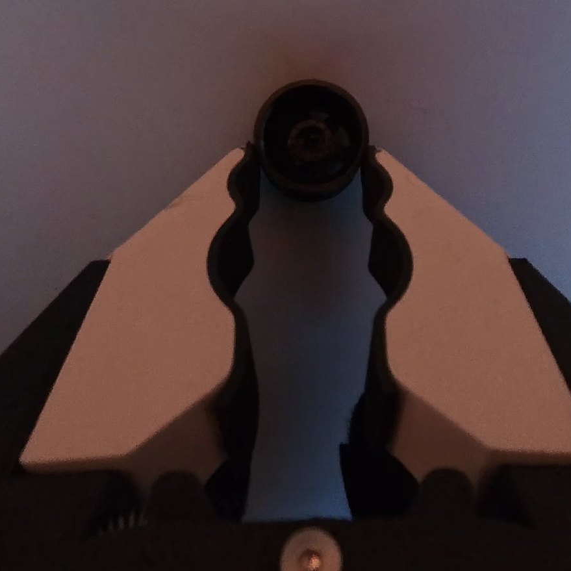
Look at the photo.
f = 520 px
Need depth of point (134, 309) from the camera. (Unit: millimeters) Roughly 87mm.
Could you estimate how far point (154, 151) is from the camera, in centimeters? Roughly 15cm.
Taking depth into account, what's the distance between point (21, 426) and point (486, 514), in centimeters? Roughly 6cm.
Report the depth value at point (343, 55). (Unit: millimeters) Roughly 154mm.
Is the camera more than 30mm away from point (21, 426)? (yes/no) Yes.
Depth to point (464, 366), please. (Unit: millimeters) Roughly 76mm.
